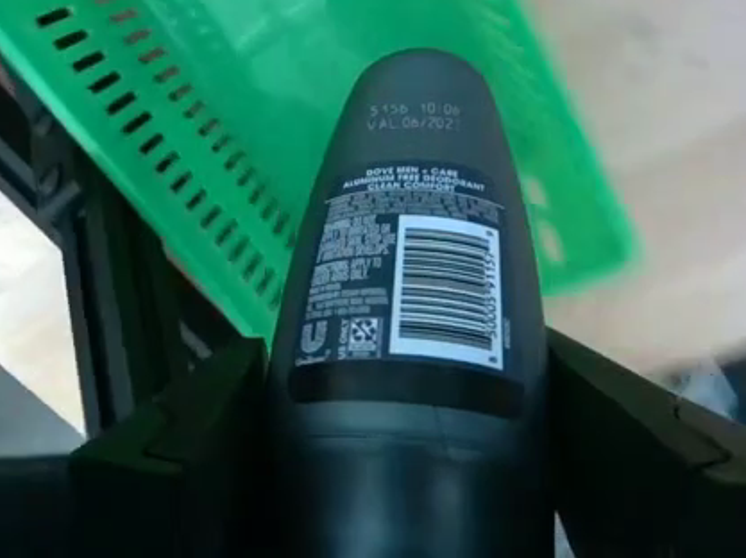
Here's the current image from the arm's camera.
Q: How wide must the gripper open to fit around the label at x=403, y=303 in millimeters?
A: To fit around the label at x=403, y=303, the fingers should spread 27 millimetres.
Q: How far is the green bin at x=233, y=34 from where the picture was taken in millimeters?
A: In this image, the depth of the green bin at x=233, y=34 is roughly 187 millimetres.
